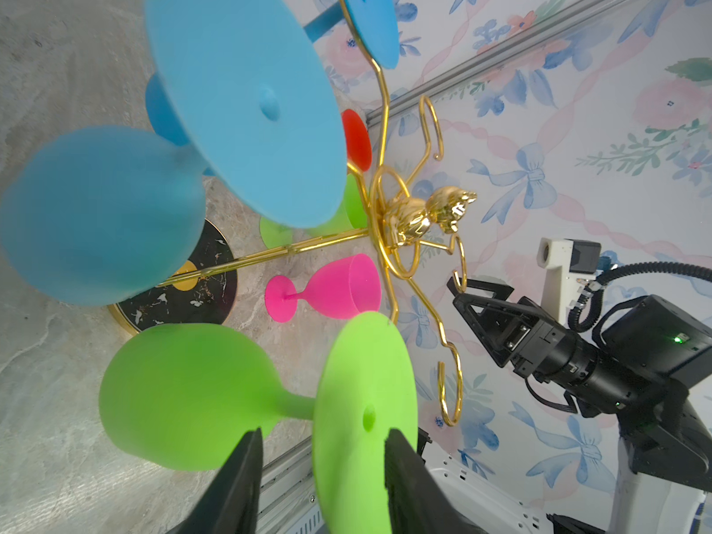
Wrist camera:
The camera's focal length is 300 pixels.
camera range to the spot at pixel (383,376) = 12.2 cm.
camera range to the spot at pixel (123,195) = 12.2 cm.
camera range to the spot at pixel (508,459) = 73.2 cm.
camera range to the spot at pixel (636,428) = 34.0 cm.
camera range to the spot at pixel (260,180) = 7.8 cm.
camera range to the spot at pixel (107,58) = 30.8 cm.
